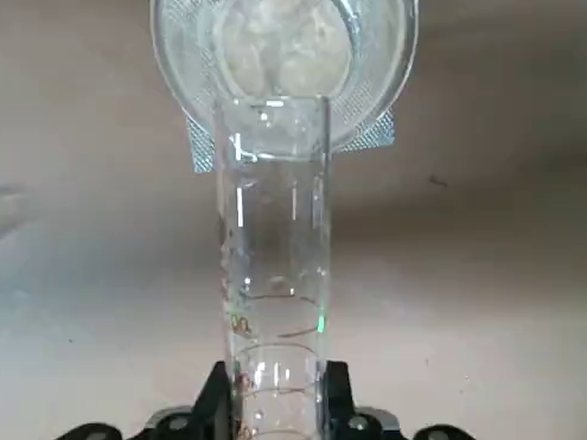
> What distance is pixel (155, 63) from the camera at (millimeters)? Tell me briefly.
The z-distance from the camera to pixel (155, 63) is 394 millimeters.
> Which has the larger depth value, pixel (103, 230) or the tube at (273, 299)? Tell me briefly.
Of the two, pixel (103, 230) and the tube at (273, 299), the farther is pixel (103, 230).
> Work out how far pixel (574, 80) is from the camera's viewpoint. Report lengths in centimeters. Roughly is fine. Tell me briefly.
The distance from the camera to pixel (574, 80) is 40 centimeters.
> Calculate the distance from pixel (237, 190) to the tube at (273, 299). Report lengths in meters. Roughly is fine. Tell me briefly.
distance from pixel (237, 190) to the tube at (273, 299) is roughly 0.03 meters
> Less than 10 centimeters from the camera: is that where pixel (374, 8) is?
No
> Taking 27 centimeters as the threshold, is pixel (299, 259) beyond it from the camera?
No
